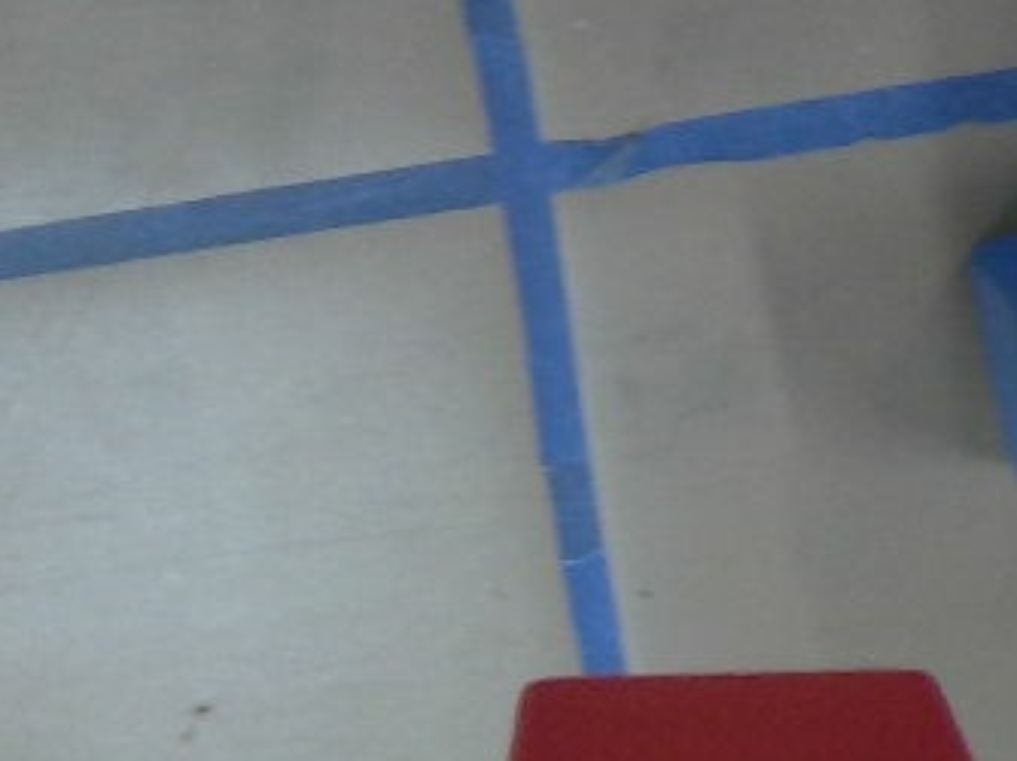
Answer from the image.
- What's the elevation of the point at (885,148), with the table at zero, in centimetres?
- Approximately 0.0 cm.
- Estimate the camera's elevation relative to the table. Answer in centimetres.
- Approximately 27.9 cm.
